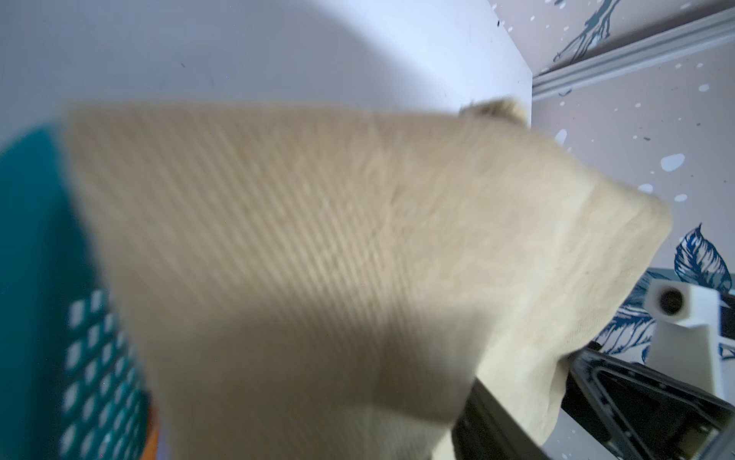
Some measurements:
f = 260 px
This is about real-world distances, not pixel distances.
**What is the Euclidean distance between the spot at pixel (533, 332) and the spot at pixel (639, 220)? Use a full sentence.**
The straight-line distance between the spot at pixel (533, 332) and the spot at pixel (639, 220) is 7.9 cm.

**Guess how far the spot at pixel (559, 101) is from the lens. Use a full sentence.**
The picture puts the spot at pixel (559, 101) at a depth of 66.4 cm.

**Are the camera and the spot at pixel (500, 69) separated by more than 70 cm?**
no

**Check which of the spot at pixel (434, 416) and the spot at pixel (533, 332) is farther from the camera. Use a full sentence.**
Between the spot at pixel (434, 416) and the spot at pixel (533, 332), the object deeper in the scene is the spot at pixel (533, 332).

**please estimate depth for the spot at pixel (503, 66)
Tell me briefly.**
The spot at pixel (503, 66) sits 52.1 cm from the camera.

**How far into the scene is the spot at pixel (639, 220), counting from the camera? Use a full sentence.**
The spot at pixel (639, 220) has a depth from the camera of 13.7 cm.

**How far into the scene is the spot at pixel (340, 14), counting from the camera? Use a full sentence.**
In this image, the depth of the spot at pixel (340, 14) is roughly 24.0 cm.

